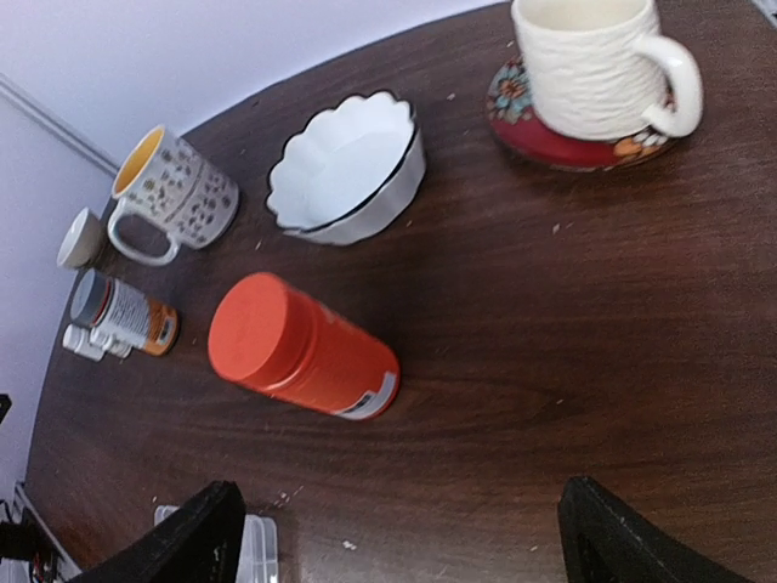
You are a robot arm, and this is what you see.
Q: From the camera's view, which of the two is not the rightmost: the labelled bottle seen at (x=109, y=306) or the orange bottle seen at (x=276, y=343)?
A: the labelled bottle
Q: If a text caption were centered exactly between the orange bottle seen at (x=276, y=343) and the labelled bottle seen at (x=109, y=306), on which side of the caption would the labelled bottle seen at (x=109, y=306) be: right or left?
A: left
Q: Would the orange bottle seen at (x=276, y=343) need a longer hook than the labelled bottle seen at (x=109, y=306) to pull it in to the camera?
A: no
